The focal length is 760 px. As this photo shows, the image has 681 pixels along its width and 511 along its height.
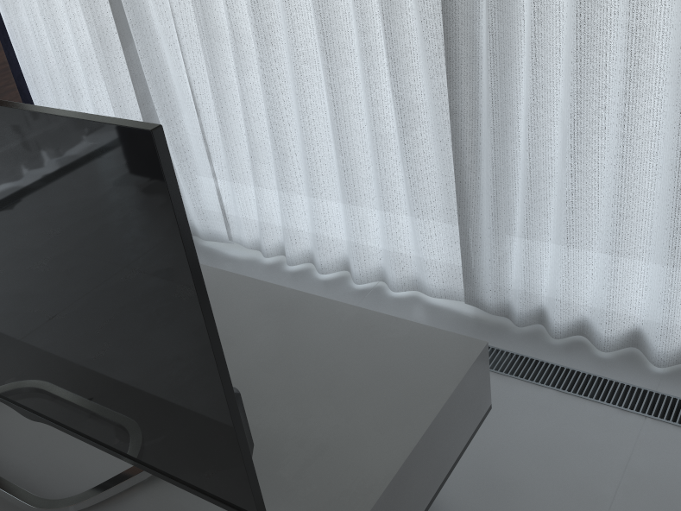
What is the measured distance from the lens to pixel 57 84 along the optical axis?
3.33 metres

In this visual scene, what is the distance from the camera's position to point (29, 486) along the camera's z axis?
155 cm

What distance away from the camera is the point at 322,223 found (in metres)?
2.82

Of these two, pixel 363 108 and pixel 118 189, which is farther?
pixel 363 108

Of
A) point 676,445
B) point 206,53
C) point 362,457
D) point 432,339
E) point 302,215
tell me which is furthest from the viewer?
point 302,215

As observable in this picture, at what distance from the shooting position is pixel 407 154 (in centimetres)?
241

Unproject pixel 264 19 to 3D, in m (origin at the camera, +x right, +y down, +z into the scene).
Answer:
(-0.25, -0.77, 2.48)

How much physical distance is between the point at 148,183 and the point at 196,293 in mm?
162

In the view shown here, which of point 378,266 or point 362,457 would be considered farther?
point 378,266

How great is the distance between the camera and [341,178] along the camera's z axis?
2.62 metres

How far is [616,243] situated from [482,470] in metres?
0.73

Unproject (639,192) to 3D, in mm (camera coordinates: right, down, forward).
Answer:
(822, -174, 2054)

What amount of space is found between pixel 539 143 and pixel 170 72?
1.49m

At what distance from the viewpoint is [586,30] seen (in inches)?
73.1

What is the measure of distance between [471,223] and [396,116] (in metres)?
0.42

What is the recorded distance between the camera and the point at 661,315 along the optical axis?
2163 millimetres

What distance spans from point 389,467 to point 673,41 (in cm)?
122

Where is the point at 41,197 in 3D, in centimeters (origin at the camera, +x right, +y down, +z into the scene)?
(-44, -9, 114)

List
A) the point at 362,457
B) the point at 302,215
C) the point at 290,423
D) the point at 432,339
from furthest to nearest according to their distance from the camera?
1. the point at 302,215
2. the point at 432,339
3. the point at 290,423
4. the point at 362,457

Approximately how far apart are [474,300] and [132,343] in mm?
1576

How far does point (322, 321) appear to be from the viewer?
73.6 inches

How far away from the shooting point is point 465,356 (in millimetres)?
1684

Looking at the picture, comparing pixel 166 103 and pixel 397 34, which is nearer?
pixel 397 34
